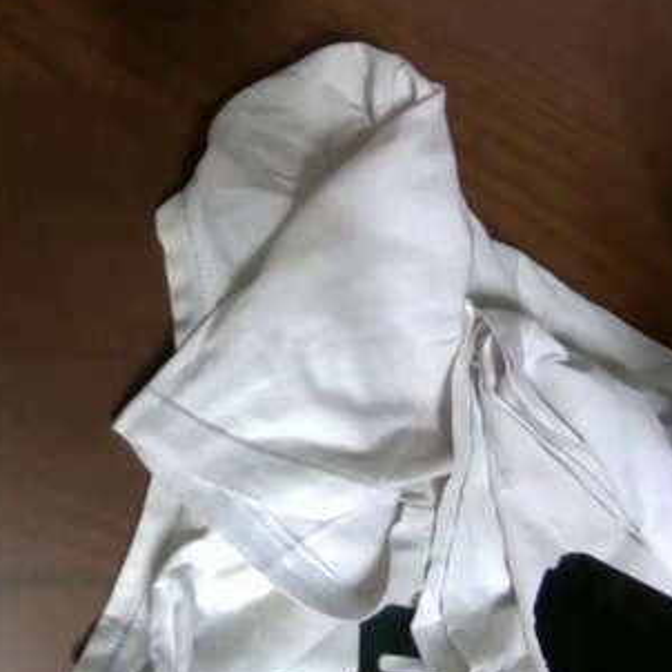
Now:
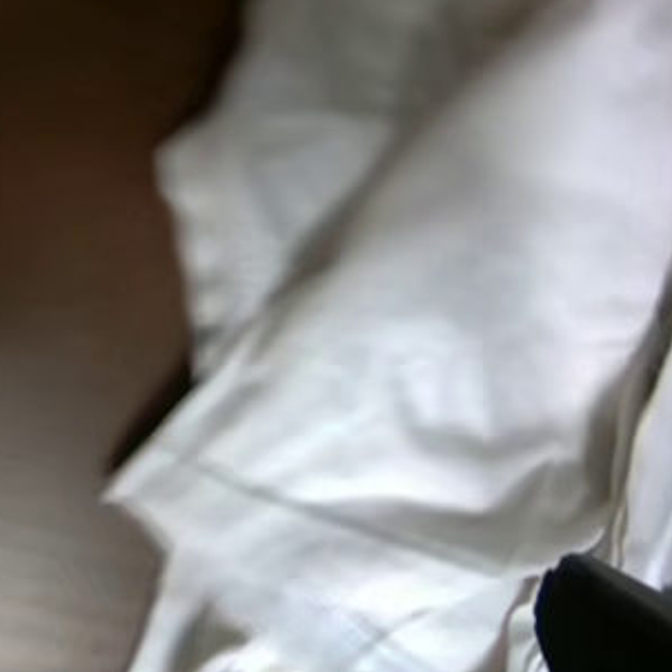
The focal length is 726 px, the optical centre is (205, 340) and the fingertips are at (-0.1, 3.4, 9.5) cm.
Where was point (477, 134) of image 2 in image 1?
[338, 203]
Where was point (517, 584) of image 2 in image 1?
[391, 498]
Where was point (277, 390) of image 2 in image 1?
[224, 355]
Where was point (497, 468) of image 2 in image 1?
[370, 422]
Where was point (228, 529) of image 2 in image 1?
[193, 451]
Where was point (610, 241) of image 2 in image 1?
[427, 274]
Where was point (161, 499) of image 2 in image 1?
[150, 429]
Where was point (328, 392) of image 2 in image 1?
[257, 359]
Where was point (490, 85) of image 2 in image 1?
[344, 176]
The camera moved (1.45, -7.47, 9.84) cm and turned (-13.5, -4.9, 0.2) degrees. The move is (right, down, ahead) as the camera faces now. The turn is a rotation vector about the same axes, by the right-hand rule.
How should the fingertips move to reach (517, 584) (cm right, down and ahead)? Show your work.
Same point in image 1: (391, 498)
Lens distortion: small
Corrected for the turn = (391, 498) rotated by (13.5, 4.9, -0.2) degrees = (454, 325)
Shift in y = 325 - 584 = -259 px
Pixels from centre = 325 - 340 = -15 px
Depth = (focal length · move down - pixels from centre · move ahead) / shift = (726 · (-7.47) - (-15) · 9.84) / (-259) = (-5423.22 - (-147.6)) / (-259) = -5275.62 / (-259) = 20.4 cm
Right of the camera = (x - centre x) · depth / focal length = (517 - 205) · 20.4 / 726 = 8.8 cm
Down from the camera = (y - centre y) · depth / focal length = (584 - 340) · 20.4 / 726 = 6.9 cm
From the fingertips = (right, down, depth) - fingertips = (8.8, 6.9, 20.4) - (-0.1, 3.4, 9.5) = (8.9, 3.5, 10.9) cm
Between the fingers? no
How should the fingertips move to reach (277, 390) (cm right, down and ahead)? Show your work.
Same point in image 1: (224, 355)
Lens distortion: small
Corrected for the turn = (224, 355) rotated by (13.5, 4.9, -0.2) degrees = (288, 181)
Shift in y = 181 - 390 = -209 px
Pixels from centre = 181 - 340 = -159 px
Depth = (focal length · move down - pixels from centre · move ahead) / shift = (726 · (-7.47) - (-159) · 9.84) / (-209) = (-5423.22 - (-1564.56)) / (-209) = -3858.66 / (-209) = 18.5 cm
Right of the camera = (x - centre x) · depth / focal length = (277 - 205) · 18.5 / 726 = 1.8 cm
Down from the camera = (y - centre y) · depth / focal length = (390 - 340) · 18.5 / 726 = 1.3 cm
From the fingertips = (right, down, depth) - fingertips = (1.8, 1.3, 18.5) - (-0.1, 3.4, 9.5) = (1.9, -2.1, 9.0) cm
Between the fingers? no
